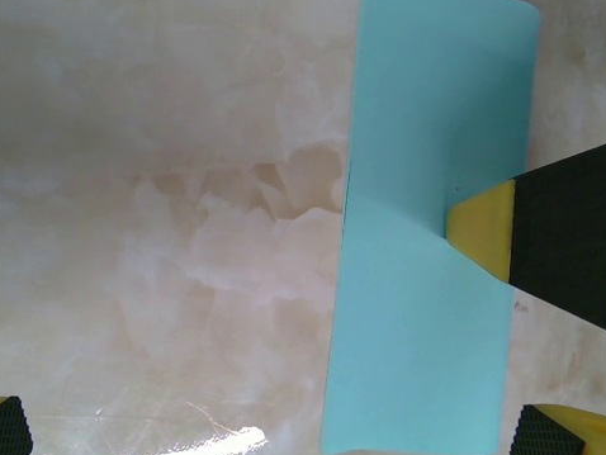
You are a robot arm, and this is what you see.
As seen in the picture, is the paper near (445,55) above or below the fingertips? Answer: Above.
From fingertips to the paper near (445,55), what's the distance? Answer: 19.5 cm.
